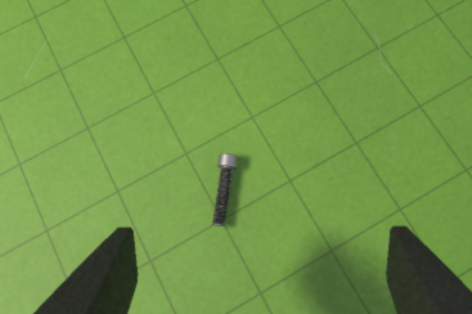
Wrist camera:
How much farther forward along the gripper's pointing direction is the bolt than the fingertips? 5.7 centimetres
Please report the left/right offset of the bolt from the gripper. 1.4 centimetres to the left
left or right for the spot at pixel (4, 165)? left
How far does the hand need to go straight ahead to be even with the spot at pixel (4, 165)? 7.2 centimetres
